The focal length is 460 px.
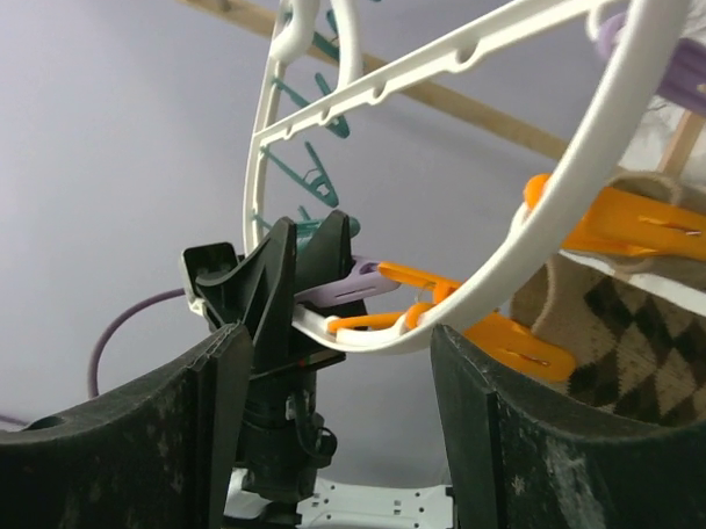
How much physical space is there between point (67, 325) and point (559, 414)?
0.833 meters

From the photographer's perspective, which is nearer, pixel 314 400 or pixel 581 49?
pixel 314 400

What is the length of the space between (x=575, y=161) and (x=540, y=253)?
2.8cm

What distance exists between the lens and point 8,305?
2.364ft

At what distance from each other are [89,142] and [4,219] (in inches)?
7.16

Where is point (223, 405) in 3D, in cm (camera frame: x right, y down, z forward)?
(-3.3, 3.6, 11.5)

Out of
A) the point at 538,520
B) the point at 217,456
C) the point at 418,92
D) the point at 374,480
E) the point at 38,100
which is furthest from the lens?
the point at 374,480

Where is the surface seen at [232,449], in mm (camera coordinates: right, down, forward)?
(-33, 51, 123)

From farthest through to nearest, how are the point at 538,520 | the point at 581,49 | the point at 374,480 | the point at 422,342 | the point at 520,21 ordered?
the point at 374,480 > the point at 581,49 > the point at 422,342 > the point at 520,21 > the point at 538,520

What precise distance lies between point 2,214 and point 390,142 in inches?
23.58

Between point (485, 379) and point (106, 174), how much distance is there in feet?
2.398

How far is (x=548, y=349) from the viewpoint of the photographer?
172 mm

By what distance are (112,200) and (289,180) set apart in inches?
10.69

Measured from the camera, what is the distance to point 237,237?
0.723 m

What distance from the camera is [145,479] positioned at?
0.074 metres

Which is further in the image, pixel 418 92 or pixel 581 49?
pixel 581 49

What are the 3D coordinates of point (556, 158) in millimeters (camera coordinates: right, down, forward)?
(239, -125, 532)

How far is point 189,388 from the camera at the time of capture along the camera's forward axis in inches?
3.70

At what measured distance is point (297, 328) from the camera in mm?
268

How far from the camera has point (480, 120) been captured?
1.670 feet

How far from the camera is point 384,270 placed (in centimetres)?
23.4

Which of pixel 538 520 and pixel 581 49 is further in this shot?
pixel 581 49

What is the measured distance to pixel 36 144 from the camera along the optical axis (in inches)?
26.22
